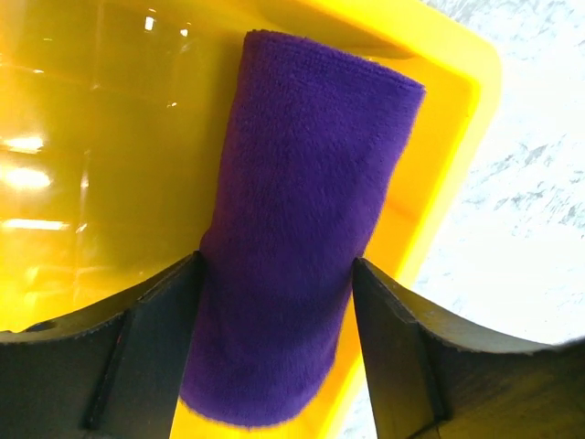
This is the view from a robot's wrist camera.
(1) Does the point at x=568, y=251 appear deeper in the image than the point at x=22, y=18? True or false?
Solution: true
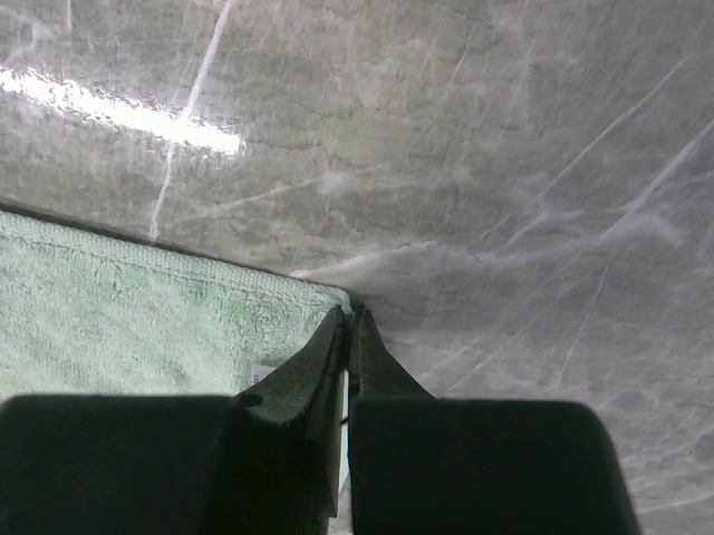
(2) Does the point at x=273, y=87 appear deeper in the image than the point at x=263, y=259? True or false?
Solution: false
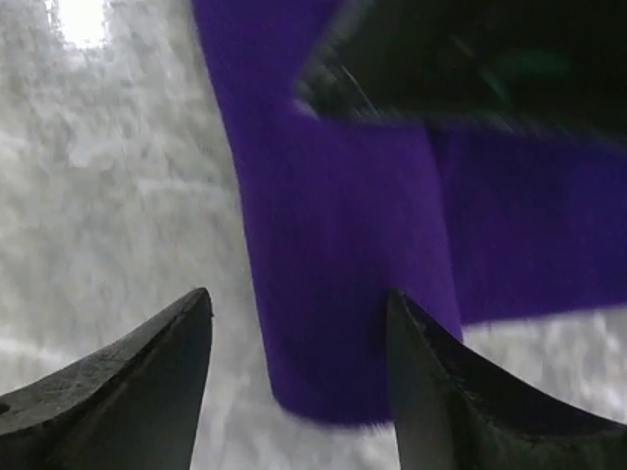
(3) Does the point at x=556, y=416 appear deeper in the image than the point at x=305, y=65? True or false?
Solution: false
